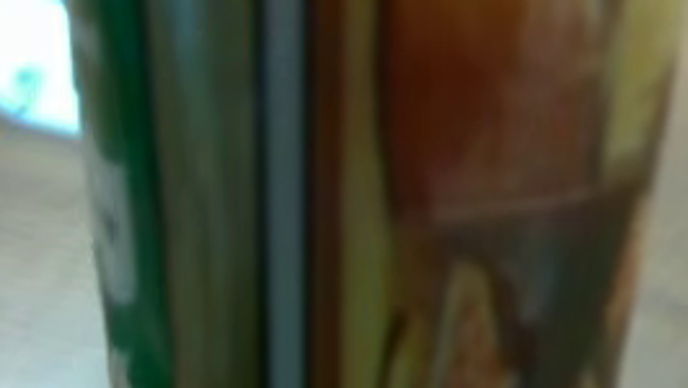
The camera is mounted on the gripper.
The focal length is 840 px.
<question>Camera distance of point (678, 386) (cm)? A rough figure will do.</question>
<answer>Around 34 cm.</answer>
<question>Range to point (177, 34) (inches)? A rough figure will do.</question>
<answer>Looks like 2 in.</answer>
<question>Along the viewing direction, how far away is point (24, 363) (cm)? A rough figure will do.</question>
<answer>Point (24, 363) sits about 31 cm away.</answer>
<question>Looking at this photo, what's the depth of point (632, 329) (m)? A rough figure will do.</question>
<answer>About 0.35 m.</answer>
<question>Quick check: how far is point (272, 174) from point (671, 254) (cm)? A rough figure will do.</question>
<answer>Somewhere around 33 cm.</answer>
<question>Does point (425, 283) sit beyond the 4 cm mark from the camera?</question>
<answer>Yes.</answer>
